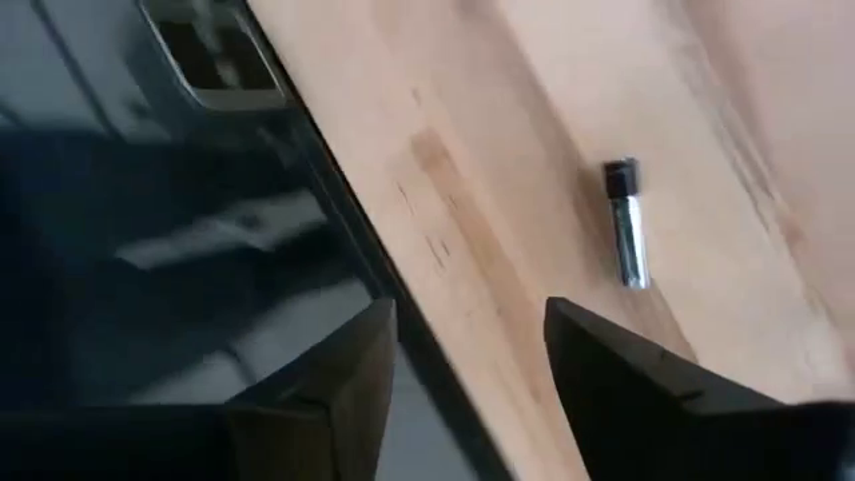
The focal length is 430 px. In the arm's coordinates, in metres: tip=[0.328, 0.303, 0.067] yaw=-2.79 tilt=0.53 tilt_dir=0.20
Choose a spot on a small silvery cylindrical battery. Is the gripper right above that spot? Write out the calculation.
Small silvery cylindrical battery: pixel (625, 241)
Where the gripper would land: (552, 246)
Error right in the image ≈ 0.026 m
Error up in the image ≈ 0.007 m
Image right, in the arm's axes = (cos(yaw), sin(yaw)) = (cos(-2.79), sin(-2.79)) = (-0.939, -0.344)
Image up, in the arm's axes = (-sin(yaw), cos(yaw)) = (0.344, -0.939)
Move = error right · image right + error up · image up = 0.026 · (-0.939, -0.344) + 0.007 · (0.344, -0.939) = (-0.022, -0.016) m
Target = tip + move = (0.328, 0.303) + (-0.022, -0.016) = (0.306, 0.287) m
Length of the move = √((-0.022)² + (-0.016)²) = 0.027 m
Lined up (within 0.02 m)? 0.027 ≥ 0.02, so no
